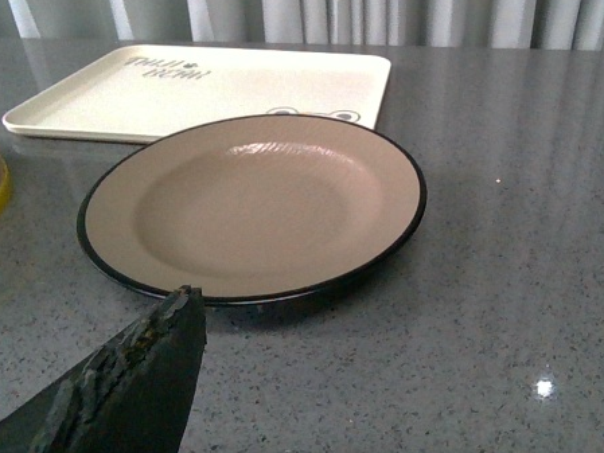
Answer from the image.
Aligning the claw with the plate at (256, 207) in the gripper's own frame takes 3.6 in left and 5.6 in down.
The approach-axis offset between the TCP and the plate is 10.0 in.
